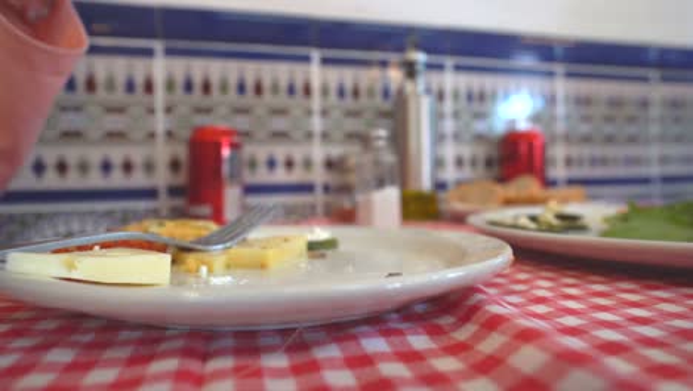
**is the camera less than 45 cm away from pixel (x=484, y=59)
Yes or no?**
no

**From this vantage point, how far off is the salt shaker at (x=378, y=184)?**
roughly 59.5 cm

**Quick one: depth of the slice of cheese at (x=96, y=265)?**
roughly 26.2 cm

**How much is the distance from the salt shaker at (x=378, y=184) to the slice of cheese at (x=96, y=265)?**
roughly 37.0 cm

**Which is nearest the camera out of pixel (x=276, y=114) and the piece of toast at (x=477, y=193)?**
the piece of toast at (x=477, y=193)

